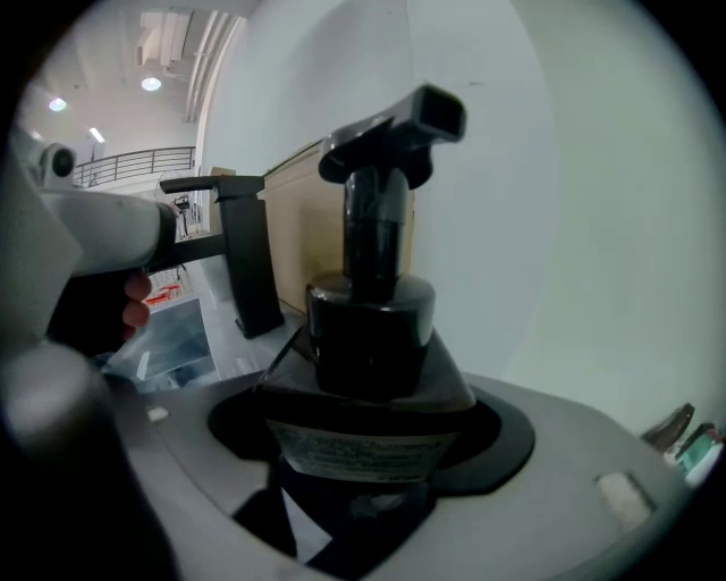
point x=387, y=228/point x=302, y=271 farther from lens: Point x=302, y=271.
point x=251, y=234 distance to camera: 152 mm.
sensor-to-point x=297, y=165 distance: 164 mm.
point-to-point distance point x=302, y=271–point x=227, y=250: 94 mm.
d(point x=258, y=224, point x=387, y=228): 147 mm.
